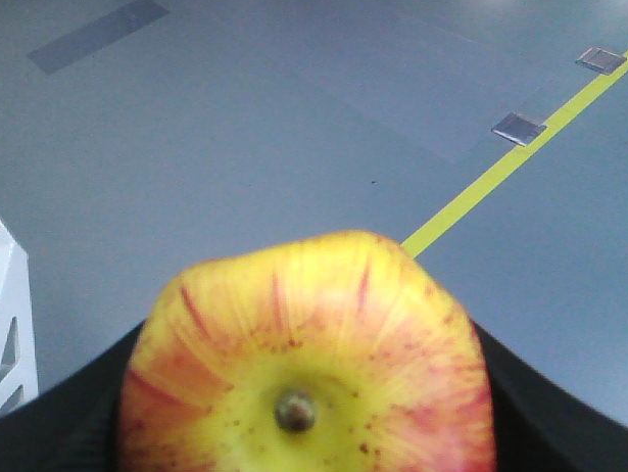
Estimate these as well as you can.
Comparing pixel (397, 49) with pixel (153, 217), the object at greater depth is pixel (397, 49).
Pixel (20, 174) lies at roughly 6 ft from the camera.
From the viewpoint of this photo, pixel (177, 39) is 7 ft away.
Pixel (497, 129) and pixel (397, 49) are 2 ft apart.
The camera depth at pixel (497, 129) is 5 ft.
The camera depth at pixel (368, 133) is 5 ft.
The distance from the camera to pixel (115, 278) is 5 ft.
The 3D distance between pixel (153, 217) and pixel (177, 39) comes to 3 ft.
